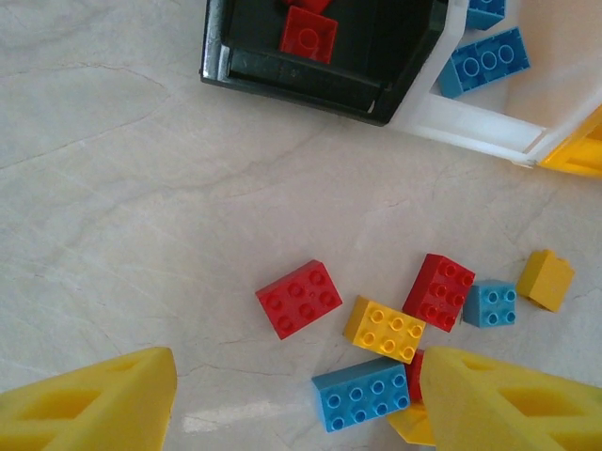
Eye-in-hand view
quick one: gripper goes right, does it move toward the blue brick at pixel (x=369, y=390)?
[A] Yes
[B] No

[A] Yes

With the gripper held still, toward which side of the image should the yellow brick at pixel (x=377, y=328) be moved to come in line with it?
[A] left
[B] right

[A] left

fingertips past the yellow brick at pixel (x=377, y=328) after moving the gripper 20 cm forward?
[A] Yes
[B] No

[A] Yes

